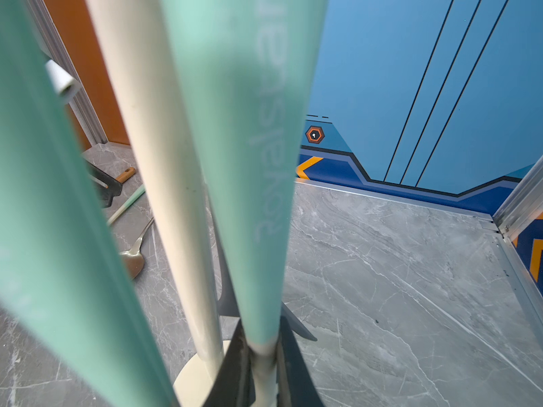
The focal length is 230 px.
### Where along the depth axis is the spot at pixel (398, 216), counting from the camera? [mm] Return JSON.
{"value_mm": 530}

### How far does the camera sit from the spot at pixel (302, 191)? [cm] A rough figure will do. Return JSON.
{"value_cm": 59}

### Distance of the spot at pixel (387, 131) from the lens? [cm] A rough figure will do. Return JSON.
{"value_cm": 52}

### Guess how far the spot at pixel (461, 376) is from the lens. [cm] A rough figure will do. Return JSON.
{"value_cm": 32}

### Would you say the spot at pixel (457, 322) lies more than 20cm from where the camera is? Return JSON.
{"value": true}

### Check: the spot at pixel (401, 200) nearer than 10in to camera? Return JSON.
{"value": false}

